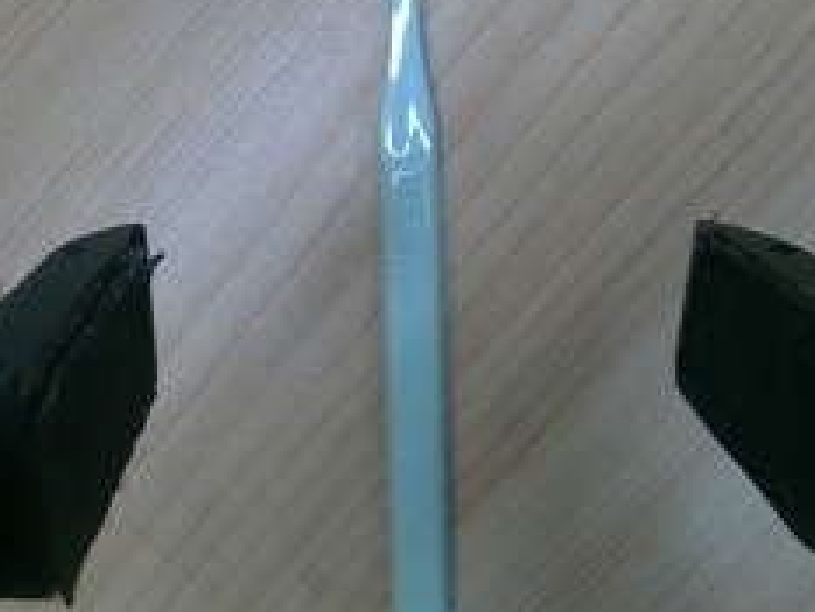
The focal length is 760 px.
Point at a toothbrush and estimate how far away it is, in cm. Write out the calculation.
Pixel: (410, 243)
Edges: (378, 220), (438, 219)
Apparent size = √((438 - 378)² + (220 - 219)²) = 60 px
Actual size ≈ 1.2 cm
Distance = focal length · actual size / apparent size = 760 · 1.2 / 60 = 15.2 cm
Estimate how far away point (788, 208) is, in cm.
15.0
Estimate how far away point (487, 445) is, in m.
0.163
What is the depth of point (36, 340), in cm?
7.0
